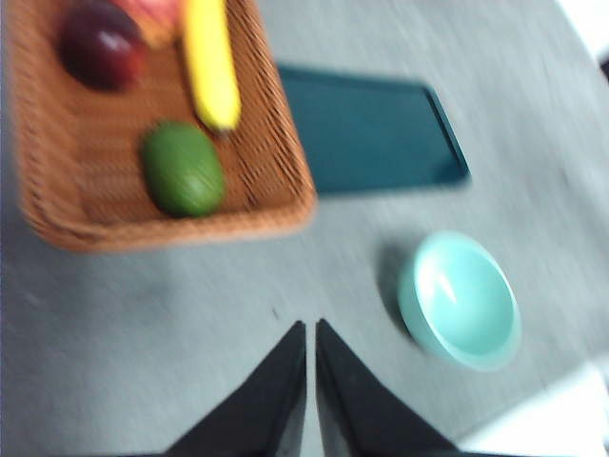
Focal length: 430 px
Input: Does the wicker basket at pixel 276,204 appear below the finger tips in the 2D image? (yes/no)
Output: no
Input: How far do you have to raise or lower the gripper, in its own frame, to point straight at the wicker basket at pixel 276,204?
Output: down: 1.4 in
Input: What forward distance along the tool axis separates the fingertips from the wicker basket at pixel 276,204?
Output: 9.5 in
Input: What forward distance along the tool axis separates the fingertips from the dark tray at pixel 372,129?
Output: 16.4 in
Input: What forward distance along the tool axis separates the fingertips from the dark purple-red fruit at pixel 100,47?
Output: 9.4 in
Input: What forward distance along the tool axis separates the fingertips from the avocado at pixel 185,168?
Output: 7.6 in
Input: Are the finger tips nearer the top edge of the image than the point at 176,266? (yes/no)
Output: no
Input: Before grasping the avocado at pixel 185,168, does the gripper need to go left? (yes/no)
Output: yes
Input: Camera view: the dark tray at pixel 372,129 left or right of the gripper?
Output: right
